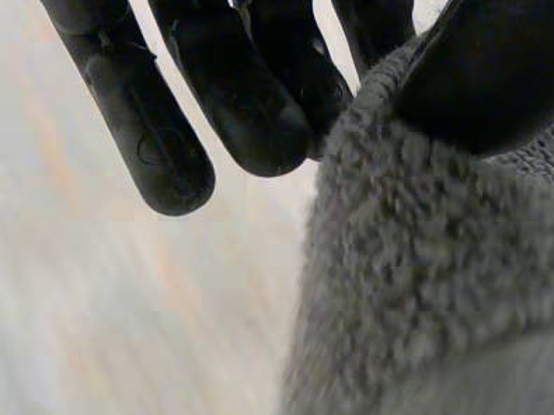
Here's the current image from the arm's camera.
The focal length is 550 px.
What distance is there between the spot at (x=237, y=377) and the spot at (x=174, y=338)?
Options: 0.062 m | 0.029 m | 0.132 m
0.062 m
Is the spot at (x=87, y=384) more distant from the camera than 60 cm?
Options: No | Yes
No
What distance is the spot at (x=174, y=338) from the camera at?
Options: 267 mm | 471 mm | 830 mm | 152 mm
471 mm
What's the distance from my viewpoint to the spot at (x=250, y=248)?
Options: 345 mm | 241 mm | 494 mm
494 mm
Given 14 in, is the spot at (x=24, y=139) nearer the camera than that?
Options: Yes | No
No
